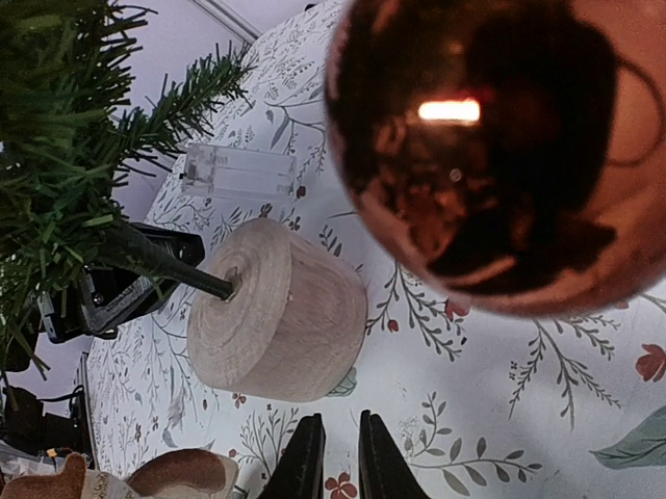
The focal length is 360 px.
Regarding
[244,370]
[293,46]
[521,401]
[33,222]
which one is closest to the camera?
[33,222]

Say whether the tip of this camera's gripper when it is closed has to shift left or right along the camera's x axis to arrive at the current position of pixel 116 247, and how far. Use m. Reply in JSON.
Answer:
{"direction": "left", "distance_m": 0.079}

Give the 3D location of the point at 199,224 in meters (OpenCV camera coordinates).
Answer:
(-0.142, -0.025, 0.353)

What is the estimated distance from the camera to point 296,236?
5.84 inches

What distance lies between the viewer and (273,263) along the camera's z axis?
0.141 m

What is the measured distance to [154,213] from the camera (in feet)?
1.699

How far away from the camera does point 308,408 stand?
160mm

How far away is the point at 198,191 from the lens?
0.218 metres

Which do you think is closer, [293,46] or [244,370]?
[244,370]

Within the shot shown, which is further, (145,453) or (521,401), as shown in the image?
(145,453)

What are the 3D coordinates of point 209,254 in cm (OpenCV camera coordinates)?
(-11.2, 0.6, 30.5)

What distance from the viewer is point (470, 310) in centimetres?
12.8

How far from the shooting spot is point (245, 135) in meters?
0.371

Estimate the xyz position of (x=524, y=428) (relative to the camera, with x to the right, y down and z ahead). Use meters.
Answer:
(0.063, 0.060, 0.095)

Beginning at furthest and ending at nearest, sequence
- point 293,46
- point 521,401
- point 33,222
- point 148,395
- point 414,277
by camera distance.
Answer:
point 293,46 → point 148,395 → point 414,277 → point 521,401 → point 33,222

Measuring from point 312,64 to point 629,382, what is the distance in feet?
1.197

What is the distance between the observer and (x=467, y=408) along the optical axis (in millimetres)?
112

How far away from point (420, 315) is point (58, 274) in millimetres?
138

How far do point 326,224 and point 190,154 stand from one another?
98 millimetres

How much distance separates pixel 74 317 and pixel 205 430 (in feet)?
0.375

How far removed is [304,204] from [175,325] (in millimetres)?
175

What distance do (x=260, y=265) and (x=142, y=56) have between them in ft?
2.025

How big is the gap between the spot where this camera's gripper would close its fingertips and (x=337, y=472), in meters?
0.062

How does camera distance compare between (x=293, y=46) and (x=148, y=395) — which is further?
(x=293, y=46)

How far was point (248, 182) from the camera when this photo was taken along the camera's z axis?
231 mm

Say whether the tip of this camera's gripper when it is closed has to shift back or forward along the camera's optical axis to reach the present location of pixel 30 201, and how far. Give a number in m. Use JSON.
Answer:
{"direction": "back", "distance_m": 0.018}

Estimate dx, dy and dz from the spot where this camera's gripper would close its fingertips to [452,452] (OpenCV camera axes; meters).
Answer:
(0.041, 0.021, 0.015)
